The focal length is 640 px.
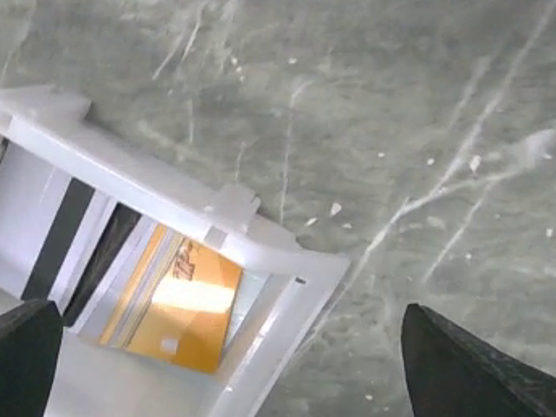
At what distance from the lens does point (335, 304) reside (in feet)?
1.043

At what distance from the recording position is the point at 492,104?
29.0 centimetres

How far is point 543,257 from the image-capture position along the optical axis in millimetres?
303

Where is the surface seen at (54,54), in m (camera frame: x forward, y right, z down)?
(0.302, -0.107, -0.074)

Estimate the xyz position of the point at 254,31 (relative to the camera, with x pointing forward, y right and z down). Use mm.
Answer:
(291, -11, -80)

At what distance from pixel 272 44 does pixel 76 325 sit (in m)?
0.172

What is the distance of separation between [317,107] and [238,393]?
138 mm

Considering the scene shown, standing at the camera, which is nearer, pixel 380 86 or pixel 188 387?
pixel 380 86

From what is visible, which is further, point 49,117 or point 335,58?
point 335,58

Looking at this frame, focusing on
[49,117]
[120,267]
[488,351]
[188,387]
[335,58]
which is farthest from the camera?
[188,387]

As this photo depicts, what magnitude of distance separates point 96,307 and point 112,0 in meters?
0.150

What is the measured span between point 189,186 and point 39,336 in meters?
0.151

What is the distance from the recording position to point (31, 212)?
307 millimetres

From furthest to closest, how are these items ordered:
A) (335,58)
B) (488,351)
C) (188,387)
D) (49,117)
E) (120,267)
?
(188,387), (120,267), (335,58), (49,117), (488,351)

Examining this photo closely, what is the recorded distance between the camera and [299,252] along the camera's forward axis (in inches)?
10.01

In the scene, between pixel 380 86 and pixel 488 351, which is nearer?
pixel 488 351

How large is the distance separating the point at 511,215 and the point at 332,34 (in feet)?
0.388

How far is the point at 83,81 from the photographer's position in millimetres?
304

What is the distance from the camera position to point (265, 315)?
0.281 metres

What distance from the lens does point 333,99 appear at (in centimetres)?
29.5

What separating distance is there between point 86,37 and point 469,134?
184mm

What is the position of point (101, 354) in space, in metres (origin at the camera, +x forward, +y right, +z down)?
(0.323, -0.092, 0.076)

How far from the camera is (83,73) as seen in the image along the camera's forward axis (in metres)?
0.302
